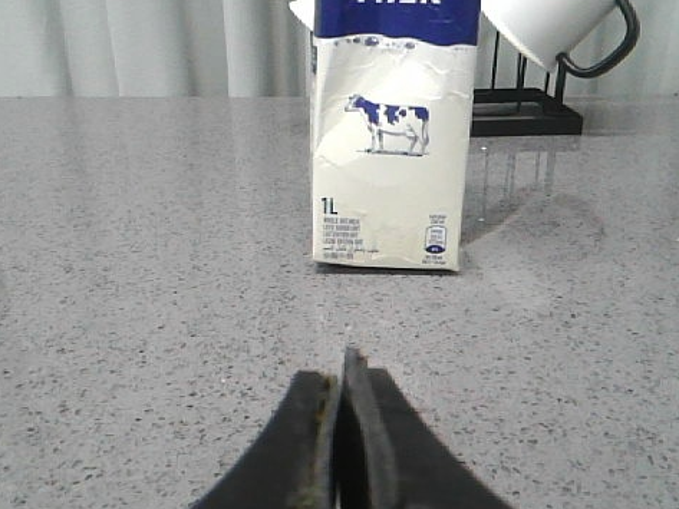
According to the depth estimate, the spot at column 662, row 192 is 18 in from the camera.
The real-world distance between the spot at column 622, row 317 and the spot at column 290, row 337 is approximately 6 in.
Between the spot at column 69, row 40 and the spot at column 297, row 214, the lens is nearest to the spot at column 297, row 214.
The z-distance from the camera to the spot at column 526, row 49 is 21 in.
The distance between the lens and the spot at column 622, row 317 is 12 in.
